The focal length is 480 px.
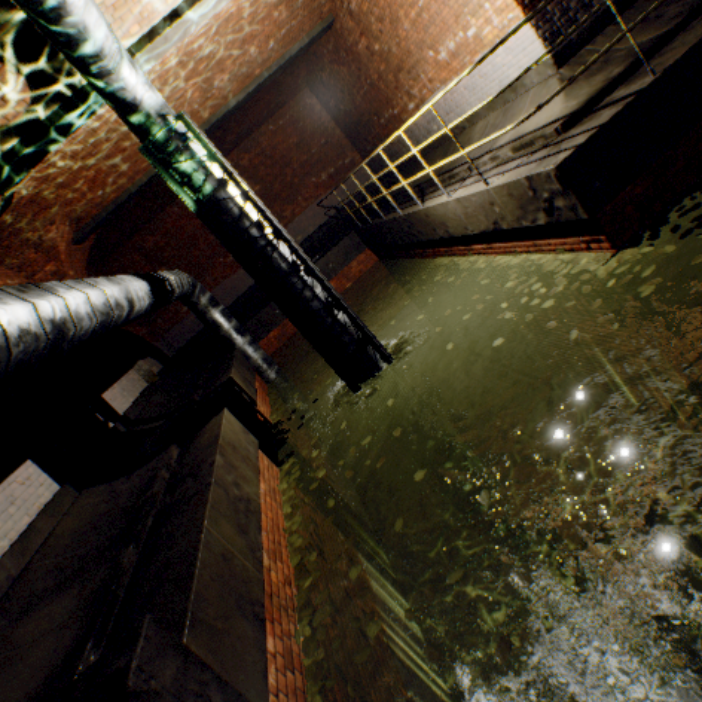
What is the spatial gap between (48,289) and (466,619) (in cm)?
710

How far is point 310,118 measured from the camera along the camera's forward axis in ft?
52.0

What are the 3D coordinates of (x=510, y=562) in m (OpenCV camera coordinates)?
(2.56, 3.41, 8.03)

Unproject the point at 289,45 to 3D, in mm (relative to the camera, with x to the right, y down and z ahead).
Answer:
(-1460, -7147, 10738)

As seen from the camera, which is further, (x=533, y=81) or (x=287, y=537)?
(x=533, y=81)

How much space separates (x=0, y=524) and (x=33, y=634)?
6.21ft

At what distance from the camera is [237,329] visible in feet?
37.5

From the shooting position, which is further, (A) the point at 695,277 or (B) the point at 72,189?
(B) the point at 72,189

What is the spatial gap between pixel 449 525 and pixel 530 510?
1.54 m

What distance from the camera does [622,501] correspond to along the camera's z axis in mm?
7447

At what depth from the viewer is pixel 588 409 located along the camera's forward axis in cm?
877

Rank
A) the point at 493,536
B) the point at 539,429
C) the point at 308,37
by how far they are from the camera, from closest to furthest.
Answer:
the point at 493,536, the point at 539,429, the point at 308,37

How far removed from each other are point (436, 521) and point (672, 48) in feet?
26.8

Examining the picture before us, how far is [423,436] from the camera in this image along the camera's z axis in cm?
765

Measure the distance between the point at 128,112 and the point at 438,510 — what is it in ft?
29.0

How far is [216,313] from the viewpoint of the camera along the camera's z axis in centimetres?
1116

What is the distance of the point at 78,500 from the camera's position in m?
6.06

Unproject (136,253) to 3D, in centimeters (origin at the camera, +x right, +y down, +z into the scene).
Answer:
(-726, -329, 1548)

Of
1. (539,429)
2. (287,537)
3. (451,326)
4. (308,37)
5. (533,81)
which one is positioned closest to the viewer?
(287,537)

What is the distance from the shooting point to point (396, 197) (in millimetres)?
12442

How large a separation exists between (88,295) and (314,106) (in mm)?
14327

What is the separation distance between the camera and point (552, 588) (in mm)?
7284

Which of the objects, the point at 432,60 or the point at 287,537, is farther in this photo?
the point at 432,60
